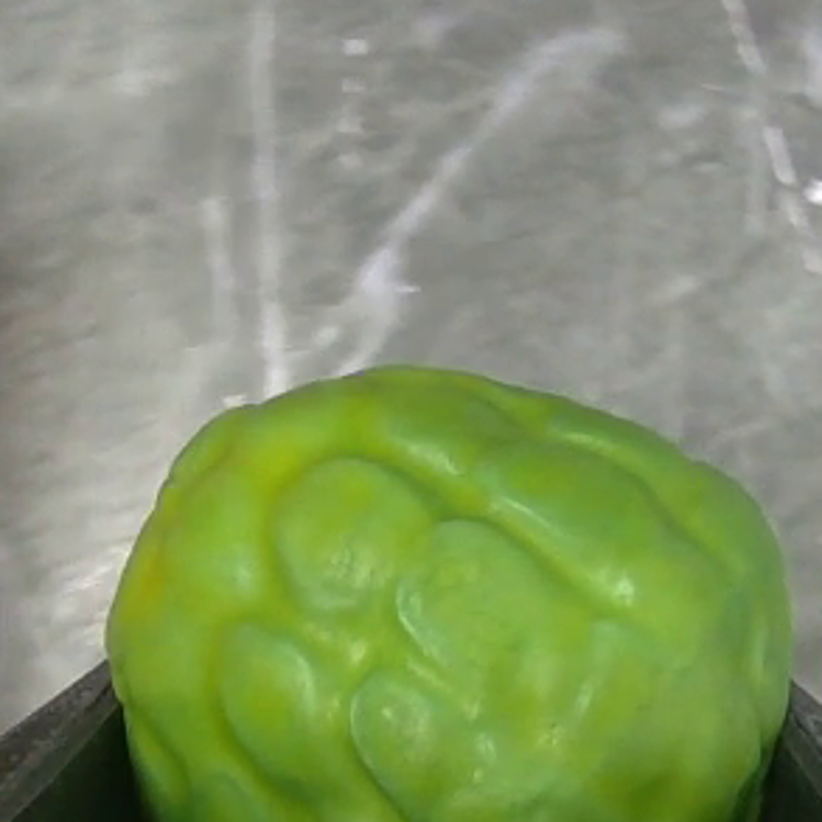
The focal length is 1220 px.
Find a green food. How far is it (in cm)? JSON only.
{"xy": [450, 624], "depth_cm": 10.4}
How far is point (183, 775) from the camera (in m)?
0.112
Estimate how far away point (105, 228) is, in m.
0.298
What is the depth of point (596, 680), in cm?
10.4
